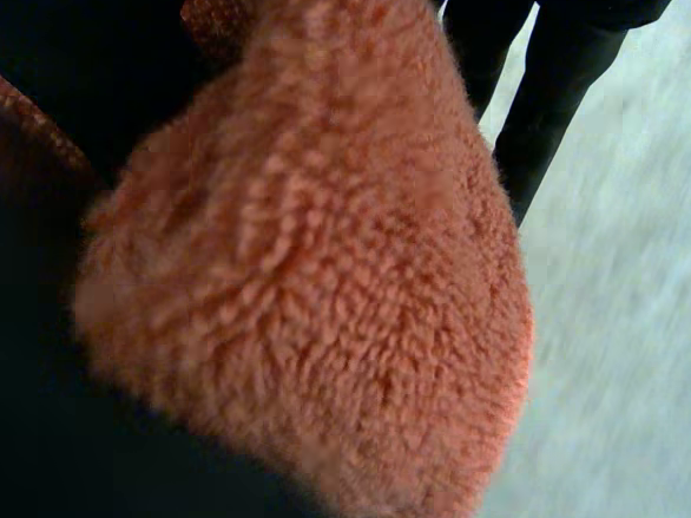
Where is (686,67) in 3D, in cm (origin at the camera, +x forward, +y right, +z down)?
(58.2, 42.4, -23.7)

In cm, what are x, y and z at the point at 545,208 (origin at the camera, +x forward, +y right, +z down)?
(51.7, 22.1, -5.6)

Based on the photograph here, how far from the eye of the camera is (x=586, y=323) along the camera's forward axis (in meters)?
0.479

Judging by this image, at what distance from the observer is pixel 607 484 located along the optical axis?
434 millimetres

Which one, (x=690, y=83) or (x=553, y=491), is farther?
(x=690, y=83)

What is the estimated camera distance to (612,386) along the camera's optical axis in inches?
18.15

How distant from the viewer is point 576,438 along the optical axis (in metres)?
0.445

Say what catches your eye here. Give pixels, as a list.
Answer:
- folded orange towel (317, 279)

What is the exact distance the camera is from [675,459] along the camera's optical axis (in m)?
0.443

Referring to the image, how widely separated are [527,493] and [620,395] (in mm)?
135

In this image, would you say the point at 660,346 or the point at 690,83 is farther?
the point at 690,83

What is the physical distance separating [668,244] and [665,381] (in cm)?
14.8

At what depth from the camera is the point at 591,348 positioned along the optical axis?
1.547 ft

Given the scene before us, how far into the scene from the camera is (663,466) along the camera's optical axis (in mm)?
441

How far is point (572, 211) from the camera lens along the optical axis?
0.517 m

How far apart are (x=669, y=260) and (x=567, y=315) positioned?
134 mm

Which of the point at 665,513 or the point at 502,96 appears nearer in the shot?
the point at 665,513
